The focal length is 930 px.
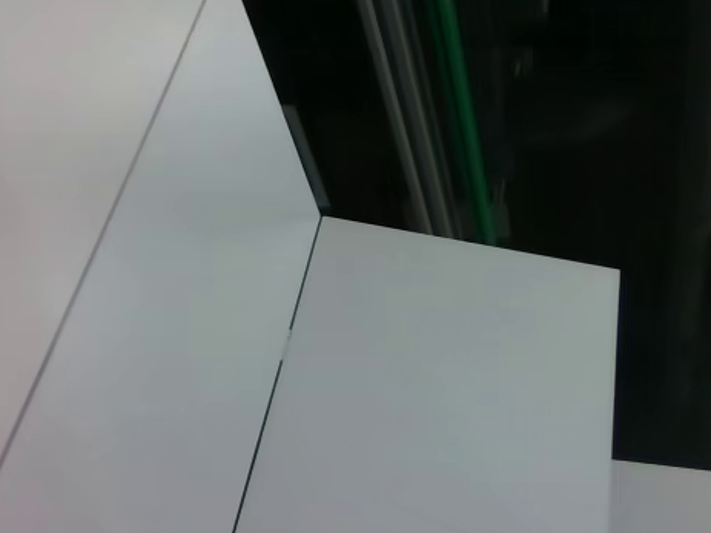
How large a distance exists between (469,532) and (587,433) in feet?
0.64

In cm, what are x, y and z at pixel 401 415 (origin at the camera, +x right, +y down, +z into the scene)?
(5.3, 17.1, 106.6)

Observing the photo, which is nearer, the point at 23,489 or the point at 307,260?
the point at 23,489

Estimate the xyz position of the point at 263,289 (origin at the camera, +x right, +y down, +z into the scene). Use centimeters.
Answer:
(-10.1, 2.5, 102.9)

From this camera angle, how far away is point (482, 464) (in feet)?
3.40

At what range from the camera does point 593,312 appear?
118.9 centimetres

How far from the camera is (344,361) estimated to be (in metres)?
1.10

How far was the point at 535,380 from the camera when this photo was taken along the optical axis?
111.5 centimetres

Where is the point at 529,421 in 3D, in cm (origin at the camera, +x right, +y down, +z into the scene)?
(20.1, 18.0, 107.8)

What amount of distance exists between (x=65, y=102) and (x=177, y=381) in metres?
0.29

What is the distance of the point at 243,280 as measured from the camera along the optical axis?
97.3cm

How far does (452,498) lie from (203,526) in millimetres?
275

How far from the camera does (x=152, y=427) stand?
0.79m

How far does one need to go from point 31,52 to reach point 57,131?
0.06m

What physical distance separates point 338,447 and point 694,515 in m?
0.92

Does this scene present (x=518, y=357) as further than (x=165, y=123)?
Yes

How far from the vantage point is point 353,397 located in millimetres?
1070

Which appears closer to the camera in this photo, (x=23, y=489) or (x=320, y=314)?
(x=23, y=489)

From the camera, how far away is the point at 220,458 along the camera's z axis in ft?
3.04

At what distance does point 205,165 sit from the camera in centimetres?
85.8

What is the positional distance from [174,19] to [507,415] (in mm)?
581
